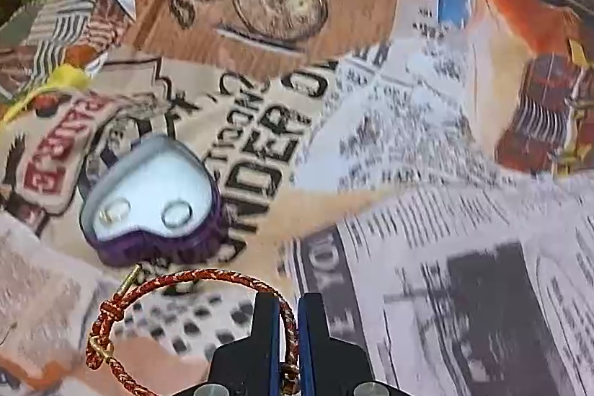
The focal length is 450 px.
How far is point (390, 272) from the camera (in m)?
0.23
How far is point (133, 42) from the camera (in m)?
0.54
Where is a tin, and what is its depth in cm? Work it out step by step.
Location: (150, 208)
Edge pixels: (104, 264), (207, 170)
Span in pixels = √((207 − 104)² + (264 − 170)²) = 139 px
Actual span ≈ 9.9 cm
Distance from the camera = focal length × actual span ÷ span in pixels = 450 × 9.9 ÷ 139 = 32.1 cm
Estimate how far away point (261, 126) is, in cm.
36.2
